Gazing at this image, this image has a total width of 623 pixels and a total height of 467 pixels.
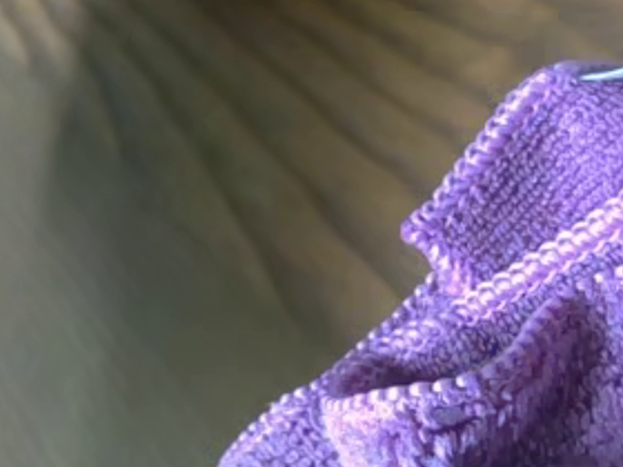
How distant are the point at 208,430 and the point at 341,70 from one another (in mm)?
86

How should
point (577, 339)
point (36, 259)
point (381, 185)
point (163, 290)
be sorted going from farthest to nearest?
1. point (36, 259)
2. point (163, 290)
3. point (381, 185)
4. point (577, 339)

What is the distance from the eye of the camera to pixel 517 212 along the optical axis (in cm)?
10.9

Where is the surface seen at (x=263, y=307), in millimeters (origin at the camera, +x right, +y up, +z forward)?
(-10, -17, 162)

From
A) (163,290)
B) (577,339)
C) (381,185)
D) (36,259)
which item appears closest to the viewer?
(577,339)

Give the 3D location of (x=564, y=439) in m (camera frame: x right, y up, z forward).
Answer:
(0.036, -0.029, 0.098)

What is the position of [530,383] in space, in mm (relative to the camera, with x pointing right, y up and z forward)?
(29, -20, 93)

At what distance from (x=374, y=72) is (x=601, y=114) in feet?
0.215

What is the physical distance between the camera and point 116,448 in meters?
0.180

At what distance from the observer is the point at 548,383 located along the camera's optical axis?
95 millimetres

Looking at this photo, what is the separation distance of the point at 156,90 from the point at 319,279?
0.263 ft

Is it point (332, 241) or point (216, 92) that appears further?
point (216, 92)

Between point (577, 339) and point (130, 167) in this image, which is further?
point (130, 167)

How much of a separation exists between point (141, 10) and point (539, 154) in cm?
14.5

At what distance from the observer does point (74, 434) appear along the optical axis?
0.191 metres

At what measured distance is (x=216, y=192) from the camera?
17.9 cm

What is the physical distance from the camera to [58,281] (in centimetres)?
20.9

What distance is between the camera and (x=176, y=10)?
205 millimetres

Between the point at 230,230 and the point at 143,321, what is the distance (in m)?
0.034

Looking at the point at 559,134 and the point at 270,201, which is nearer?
the point at 559,134

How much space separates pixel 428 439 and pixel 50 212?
16.3cm

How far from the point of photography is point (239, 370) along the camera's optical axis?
16.2 centimetres

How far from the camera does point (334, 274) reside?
5.99 inches
